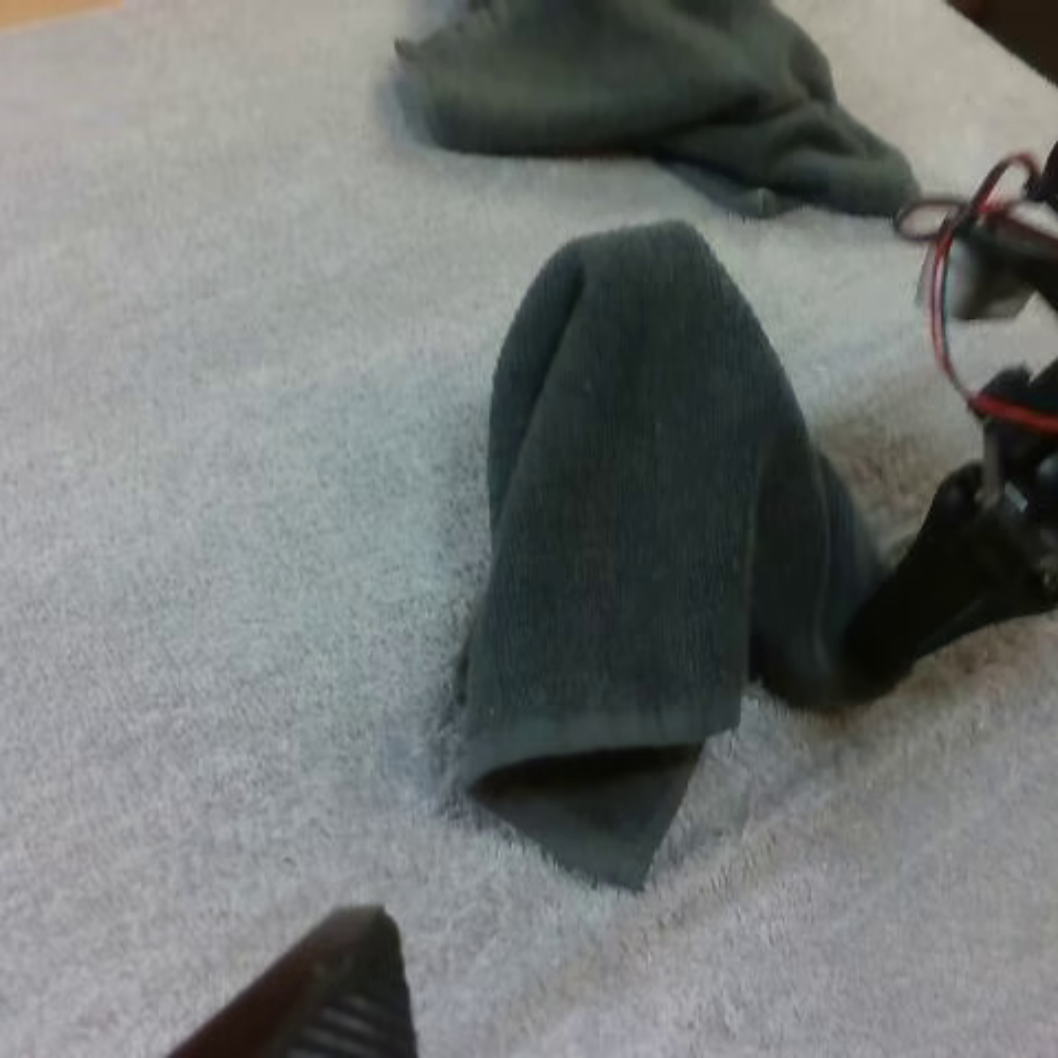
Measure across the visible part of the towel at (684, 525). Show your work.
Real size ≈ 18.8 cm
Edge pixels: (645, 880), (714, 257)
Apparent size = √((714 − 645)² + (880 − 257)²) = 627 px
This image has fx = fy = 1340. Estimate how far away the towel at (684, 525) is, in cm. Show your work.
Depth = focal length × real size / apparent size = 1340 × 18.8 / 627 = 40.2 cm
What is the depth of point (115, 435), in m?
0.470
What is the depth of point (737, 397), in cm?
39.0
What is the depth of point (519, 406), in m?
0.411
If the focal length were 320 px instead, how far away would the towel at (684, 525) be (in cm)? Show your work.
Depth = focal length × real size / apparent size = 320 × 18.8 / 627 = 9.6 cm
